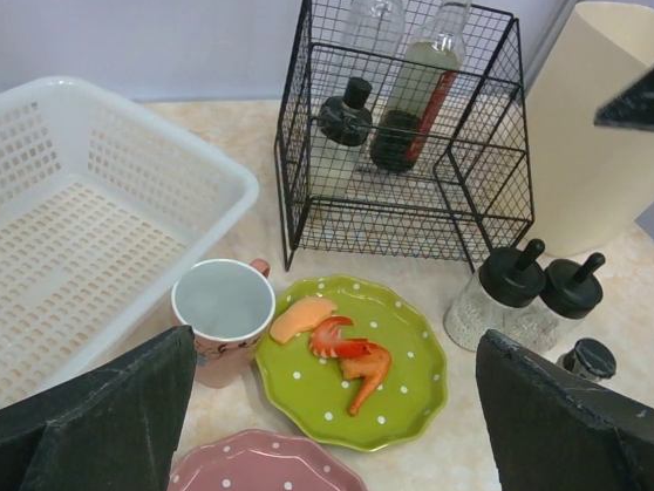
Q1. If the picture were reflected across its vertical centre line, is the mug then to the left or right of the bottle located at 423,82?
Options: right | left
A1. right

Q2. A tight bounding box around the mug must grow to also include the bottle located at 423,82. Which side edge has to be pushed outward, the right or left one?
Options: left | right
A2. right

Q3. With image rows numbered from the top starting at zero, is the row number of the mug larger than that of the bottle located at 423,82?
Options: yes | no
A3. yes

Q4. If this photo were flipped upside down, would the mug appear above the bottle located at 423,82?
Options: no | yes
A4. yes

